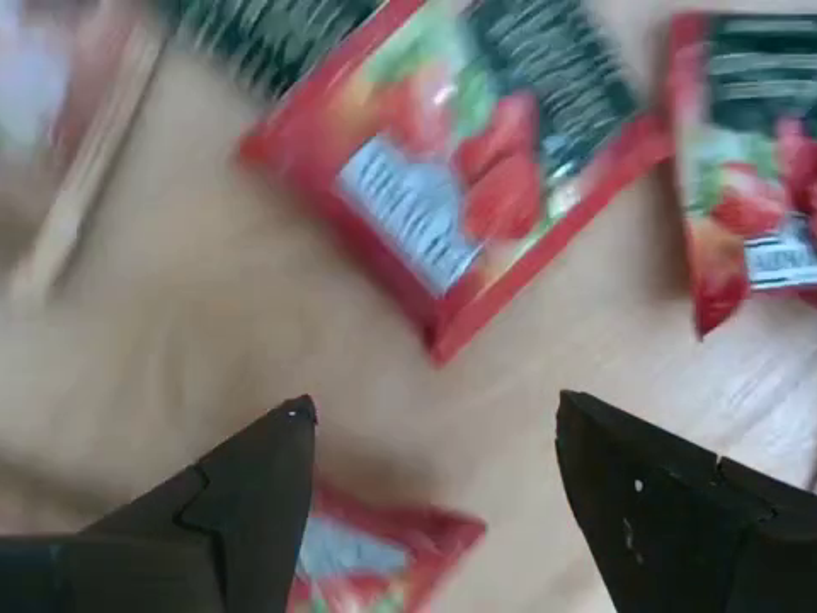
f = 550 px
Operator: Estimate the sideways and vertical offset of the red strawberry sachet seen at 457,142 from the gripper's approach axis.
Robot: Right 0.005 m, up 0.050 m.
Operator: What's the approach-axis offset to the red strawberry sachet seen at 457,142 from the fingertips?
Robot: ~0.020 m.
